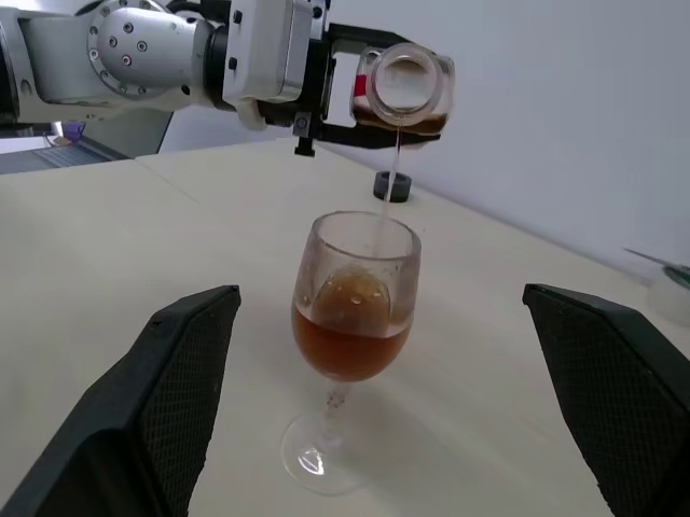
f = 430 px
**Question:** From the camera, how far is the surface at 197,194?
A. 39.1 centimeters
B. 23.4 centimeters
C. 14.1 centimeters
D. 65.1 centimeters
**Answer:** D.

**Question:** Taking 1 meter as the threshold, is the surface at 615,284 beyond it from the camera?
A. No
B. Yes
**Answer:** A.

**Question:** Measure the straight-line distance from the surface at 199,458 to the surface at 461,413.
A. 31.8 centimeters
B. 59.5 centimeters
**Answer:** A.

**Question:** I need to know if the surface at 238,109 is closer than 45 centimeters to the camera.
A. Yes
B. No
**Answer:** A.

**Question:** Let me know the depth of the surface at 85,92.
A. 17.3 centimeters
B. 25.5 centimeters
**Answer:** B.

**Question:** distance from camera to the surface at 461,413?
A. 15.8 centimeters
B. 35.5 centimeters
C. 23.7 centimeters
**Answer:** B.

